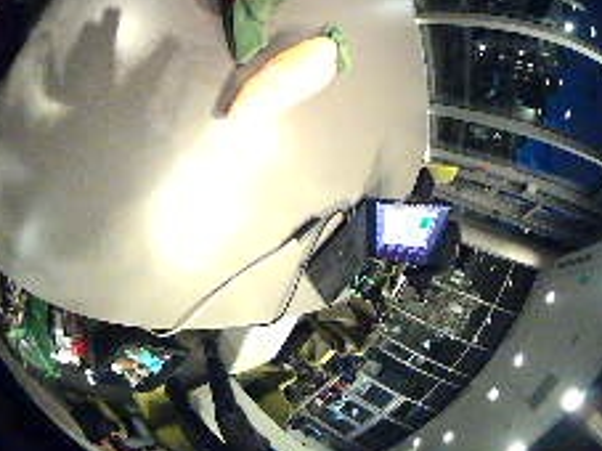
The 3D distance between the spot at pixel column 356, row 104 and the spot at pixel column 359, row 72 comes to 0.063 metres.
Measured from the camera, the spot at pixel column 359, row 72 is 0.290 metres away.
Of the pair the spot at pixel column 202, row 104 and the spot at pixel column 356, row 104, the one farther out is the spot at pixel column 356, row 104.
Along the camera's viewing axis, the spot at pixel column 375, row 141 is 0.450 metres out.
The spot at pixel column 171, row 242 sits 0.217 metres from the camera.
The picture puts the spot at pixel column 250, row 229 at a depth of 0.297 metres.
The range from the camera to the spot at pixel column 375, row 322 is 1.387 metres.
